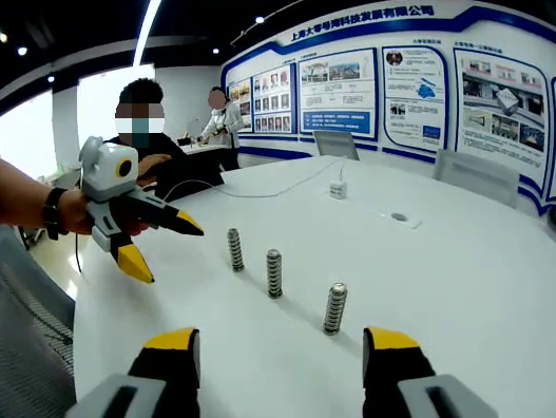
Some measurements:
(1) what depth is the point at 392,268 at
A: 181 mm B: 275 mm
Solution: B
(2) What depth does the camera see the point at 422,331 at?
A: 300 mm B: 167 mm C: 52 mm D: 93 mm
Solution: B
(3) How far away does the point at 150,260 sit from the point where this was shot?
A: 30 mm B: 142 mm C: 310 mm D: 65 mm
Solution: C
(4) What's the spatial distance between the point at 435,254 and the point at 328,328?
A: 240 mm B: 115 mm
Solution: A
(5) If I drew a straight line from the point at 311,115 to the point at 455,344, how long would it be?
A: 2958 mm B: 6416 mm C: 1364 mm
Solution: A
